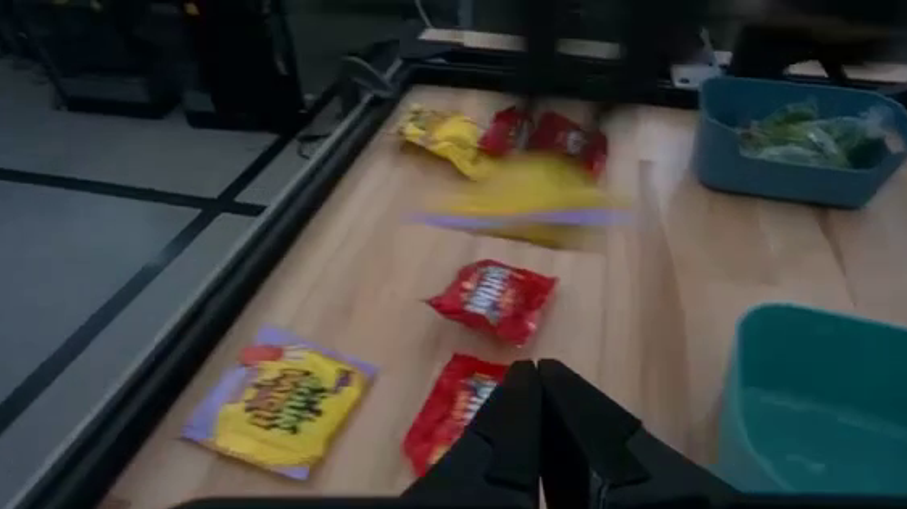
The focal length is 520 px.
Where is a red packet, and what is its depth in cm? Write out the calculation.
Location: (493, 300)
Edges: (454, 280), (540, 313)
Apparent size = sqrt((540 - 454)^2 + (313 - 280)^2) = 92 px
True size: about 5.6 cm
Distance from the camera = focal length * true size / apparent size = 520 * 5.6 / 92 = 31.7 cm
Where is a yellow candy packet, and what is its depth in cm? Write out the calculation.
Location: (271, 416)
Edges: (242, 459), (315, 345)
Apparent size = sqrt((315 - 242)^2 + (459 - 345)^2) = 135 px
True size: about 7.3 cm
Distance from the camera = focal length * true size / apparent size = 520 * 7.3 / 135 = 28.1 cm
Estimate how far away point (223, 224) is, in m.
1.759
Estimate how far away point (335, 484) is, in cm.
24.9
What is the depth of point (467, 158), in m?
0.437
